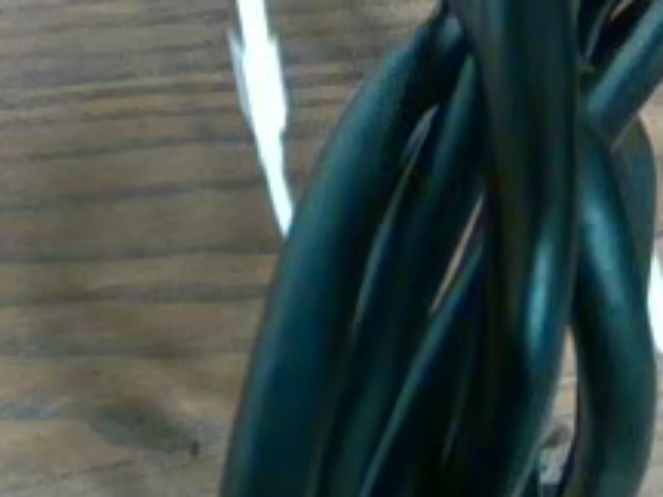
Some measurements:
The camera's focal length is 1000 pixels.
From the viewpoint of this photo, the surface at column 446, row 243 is 0.07 m away.
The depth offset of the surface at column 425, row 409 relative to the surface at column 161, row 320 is -0.17 m.
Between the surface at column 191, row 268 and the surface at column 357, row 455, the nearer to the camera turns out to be the surface at column 357, row 455.
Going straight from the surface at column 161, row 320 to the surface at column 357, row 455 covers 0.18 m.
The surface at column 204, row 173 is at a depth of 0.25 m.
